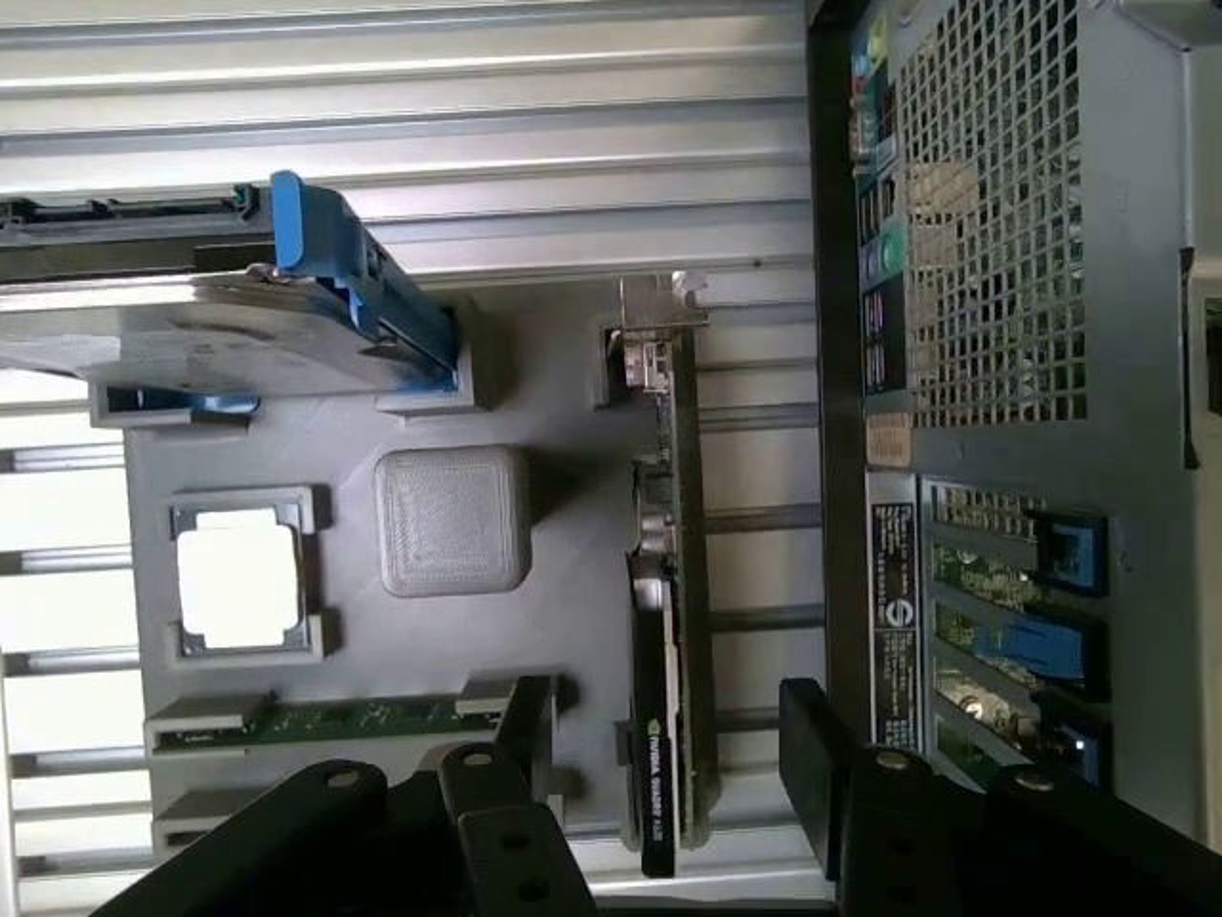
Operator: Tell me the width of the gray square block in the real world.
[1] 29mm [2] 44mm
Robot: 1
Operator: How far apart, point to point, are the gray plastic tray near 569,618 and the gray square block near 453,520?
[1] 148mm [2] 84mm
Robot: 1
